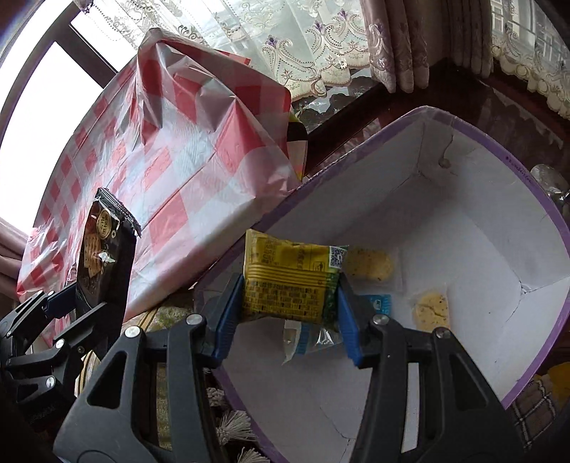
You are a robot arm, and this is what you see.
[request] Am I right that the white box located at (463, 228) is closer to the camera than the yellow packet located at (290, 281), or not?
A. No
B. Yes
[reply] A. No
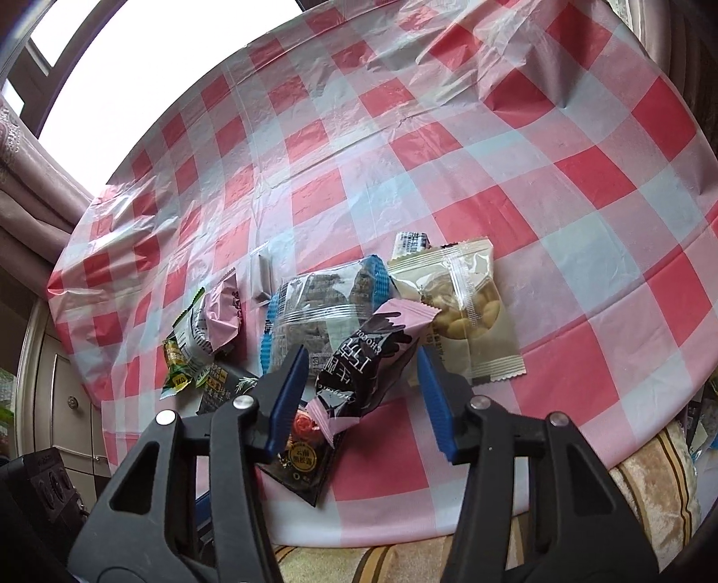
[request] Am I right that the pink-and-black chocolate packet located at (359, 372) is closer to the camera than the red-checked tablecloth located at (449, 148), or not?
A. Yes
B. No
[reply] A. Yes
